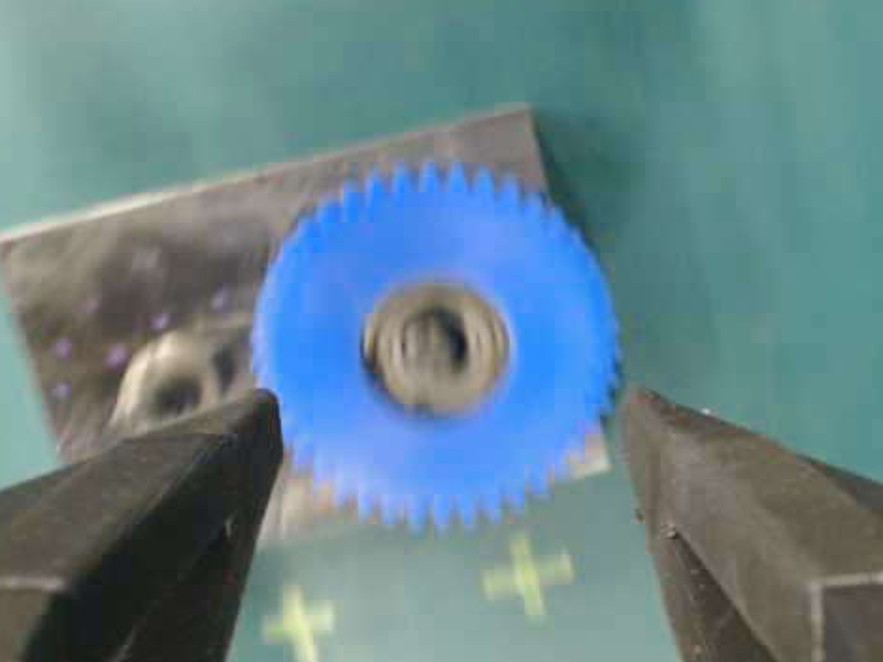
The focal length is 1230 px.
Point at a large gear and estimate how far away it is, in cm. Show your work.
Location: (412, 236)
Edges: (364, 184), (510, 505)
Apparent size = sqrt((510 - 364)**2 + (505 - 184)**2) = 353 px
Physical size ~ 8.6 cm
Distance from the camera = focal length * physical size / apparent size = 1230 * 8.6 / 353 = 30.0 cm
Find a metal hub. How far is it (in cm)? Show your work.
Location: (436, 344)
Edges: (386, 296), (485, 395)
Apparent size = sqrt((485 - 386)**2 + (395 - 296)**2) = 140 px
Physical size ~ 3.3 cm
Distance from the camera = focal length * physical size / apparent size = 1230 * 3.3 / 140 = 29.0 cm
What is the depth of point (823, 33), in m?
0.335
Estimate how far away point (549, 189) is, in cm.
34.6
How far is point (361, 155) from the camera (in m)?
0.332
